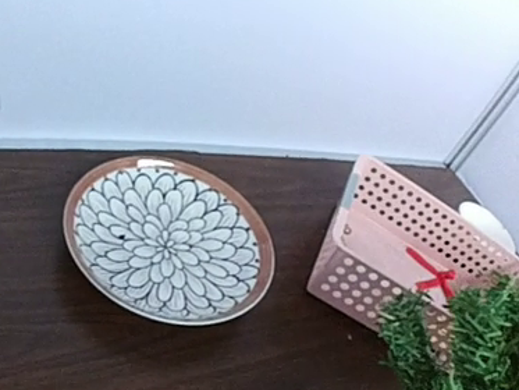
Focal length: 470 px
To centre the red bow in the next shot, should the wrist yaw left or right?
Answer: Right
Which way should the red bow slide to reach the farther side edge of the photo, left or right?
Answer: Left
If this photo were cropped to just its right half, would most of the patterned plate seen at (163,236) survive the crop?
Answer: No
